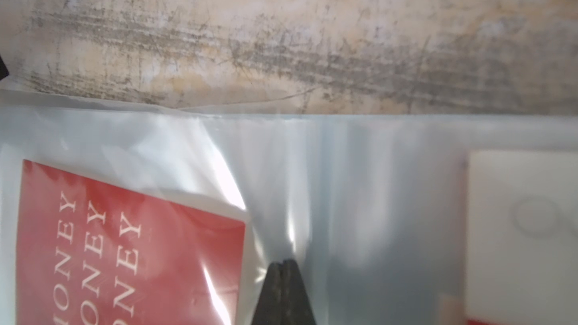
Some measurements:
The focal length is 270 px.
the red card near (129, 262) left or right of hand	left
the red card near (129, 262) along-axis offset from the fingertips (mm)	12
